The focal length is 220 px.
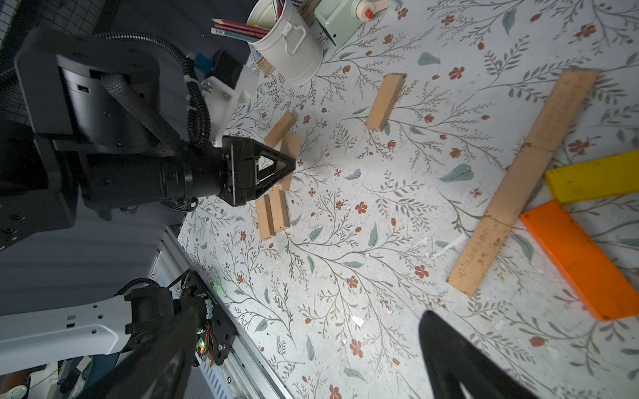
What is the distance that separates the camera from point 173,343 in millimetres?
80

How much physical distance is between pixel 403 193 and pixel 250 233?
295mm

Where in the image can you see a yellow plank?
[595, 176]

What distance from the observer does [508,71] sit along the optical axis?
0.254 metres

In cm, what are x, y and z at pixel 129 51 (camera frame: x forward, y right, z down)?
(16.3, -13.1, -9.8)

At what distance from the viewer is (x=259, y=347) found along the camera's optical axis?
1.229 feet

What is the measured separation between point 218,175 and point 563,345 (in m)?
0.343

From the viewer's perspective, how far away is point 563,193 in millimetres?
200

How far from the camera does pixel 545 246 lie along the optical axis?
199 mm

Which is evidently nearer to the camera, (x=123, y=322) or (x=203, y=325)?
(x=123, y=322)

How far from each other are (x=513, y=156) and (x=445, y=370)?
24.8cm

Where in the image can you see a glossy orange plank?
(581, 262)

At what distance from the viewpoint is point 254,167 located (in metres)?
0.241

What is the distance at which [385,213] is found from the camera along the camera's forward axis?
0.986 ft

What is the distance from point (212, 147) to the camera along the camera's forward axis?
9.41 inches

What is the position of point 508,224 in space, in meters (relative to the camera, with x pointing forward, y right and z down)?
(0.218, 0.194, 0.026)

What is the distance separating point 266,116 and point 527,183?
1.452 feet

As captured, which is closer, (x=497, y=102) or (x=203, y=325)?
(x=497, y=102)

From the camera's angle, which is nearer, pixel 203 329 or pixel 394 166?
pixel 394 166
